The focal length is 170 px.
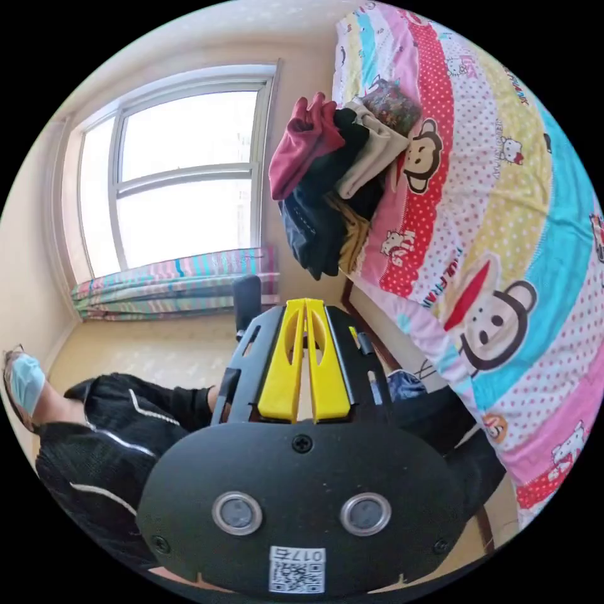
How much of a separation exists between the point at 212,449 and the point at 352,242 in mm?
535

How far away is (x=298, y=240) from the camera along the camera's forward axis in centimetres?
50.3

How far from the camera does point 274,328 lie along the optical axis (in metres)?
0.09

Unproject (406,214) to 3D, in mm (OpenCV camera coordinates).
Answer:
(233, -210, 327)

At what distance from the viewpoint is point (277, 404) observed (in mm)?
60

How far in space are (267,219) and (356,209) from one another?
88.6 cm

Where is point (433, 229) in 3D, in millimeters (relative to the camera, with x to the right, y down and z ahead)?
(252, -151, 266)

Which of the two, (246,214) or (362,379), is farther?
(246,214)

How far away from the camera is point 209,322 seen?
1.23 metres

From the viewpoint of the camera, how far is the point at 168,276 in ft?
3.35

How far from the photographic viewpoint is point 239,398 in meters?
0.06

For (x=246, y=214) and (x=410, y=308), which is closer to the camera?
(x=410, y=308)

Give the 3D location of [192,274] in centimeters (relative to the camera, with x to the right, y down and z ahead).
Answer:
(-77.6, -23.2, 106.9)

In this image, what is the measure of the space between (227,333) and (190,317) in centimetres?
40.0

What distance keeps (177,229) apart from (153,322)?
2.667 feet

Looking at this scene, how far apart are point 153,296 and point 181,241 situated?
0.49 metres

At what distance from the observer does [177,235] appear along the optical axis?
1.13 m

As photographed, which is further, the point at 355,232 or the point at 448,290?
the point at 355,232

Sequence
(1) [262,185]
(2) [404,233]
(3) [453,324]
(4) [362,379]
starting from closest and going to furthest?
(4) [362,379]
(3) [453,324]
(2) [404,233]
(1) [262,185]

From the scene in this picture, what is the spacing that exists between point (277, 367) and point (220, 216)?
1.43 m

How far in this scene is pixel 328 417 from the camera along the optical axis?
0.06m

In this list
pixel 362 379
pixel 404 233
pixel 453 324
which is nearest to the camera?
pixel 362 379

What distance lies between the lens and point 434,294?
0.28 m
